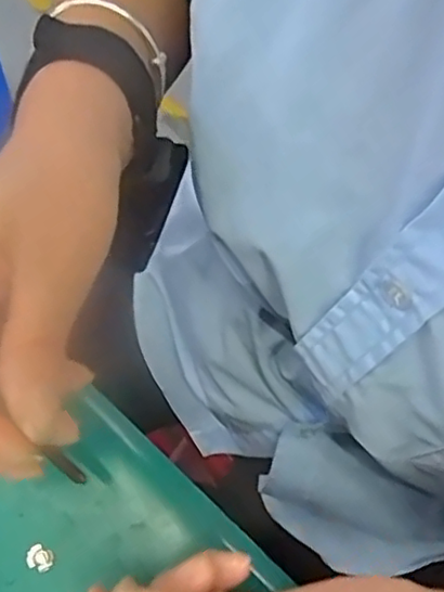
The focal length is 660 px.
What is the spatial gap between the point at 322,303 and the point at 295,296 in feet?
0.044

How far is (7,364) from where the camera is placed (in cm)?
19.6

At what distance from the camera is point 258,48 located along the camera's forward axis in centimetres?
25.1

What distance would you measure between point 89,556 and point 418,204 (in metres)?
0.184

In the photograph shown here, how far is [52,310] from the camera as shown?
20.9 centimetres

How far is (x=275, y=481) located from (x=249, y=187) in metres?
0.222

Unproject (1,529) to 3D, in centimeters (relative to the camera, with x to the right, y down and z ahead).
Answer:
(-9.3, 9.9, 26.3)

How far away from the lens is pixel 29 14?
1.306 meters

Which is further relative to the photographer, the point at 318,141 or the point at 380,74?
the point at 318,141

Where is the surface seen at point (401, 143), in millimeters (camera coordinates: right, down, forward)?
(57, -48, 228)

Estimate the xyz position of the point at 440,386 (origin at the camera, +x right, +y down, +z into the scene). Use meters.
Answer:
(0.082, 0.035, 0.261)

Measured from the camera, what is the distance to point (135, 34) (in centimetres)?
29.8

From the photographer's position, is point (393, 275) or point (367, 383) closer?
point (393, 275)

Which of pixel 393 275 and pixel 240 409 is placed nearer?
pixel 393 275

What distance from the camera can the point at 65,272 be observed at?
21.5cm

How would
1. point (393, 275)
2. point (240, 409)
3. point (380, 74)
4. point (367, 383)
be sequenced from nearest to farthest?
point (380, 74) < point (393, 275) < point (367, 383) < point (240, 409)

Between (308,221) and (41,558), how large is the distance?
17.4 centimetres

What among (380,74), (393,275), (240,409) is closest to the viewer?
(380,74)

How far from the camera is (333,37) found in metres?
0.231

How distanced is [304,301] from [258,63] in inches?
3.78

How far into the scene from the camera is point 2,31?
1.276m

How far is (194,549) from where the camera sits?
26.7 cm

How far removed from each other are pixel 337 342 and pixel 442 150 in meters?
0.095
